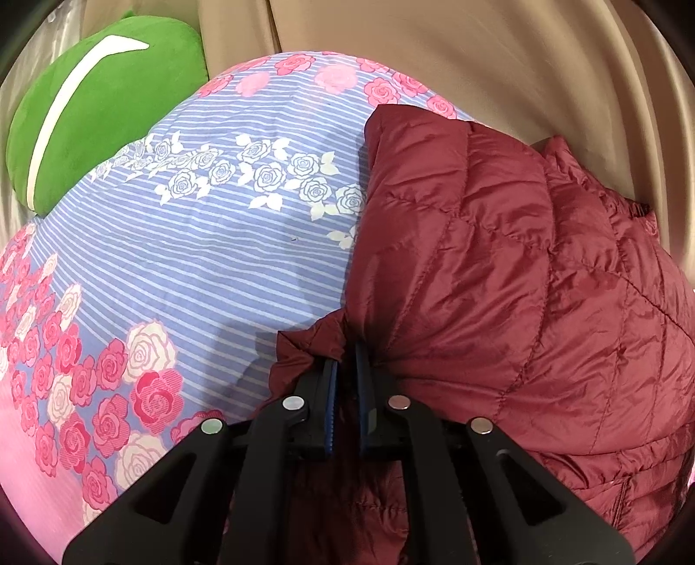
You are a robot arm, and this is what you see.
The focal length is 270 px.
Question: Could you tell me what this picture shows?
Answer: A gripper's two black jaws are at a dark red quilted jacket, which lies by a blue striped fabric with rose prints, with a green plush-looking object and tan draped cloth behind.

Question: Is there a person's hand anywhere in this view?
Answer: No, none is visible.

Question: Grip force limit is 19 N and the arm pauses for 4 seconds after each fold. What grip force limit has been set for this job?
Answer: 19 N

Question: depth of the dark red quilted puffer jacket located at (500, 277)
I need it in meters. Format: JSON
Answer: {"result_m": 0.097}

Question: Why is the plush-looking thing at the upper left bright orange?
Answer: It isn't orange; the plush-looking thing at the upper left is green with a white stripe.

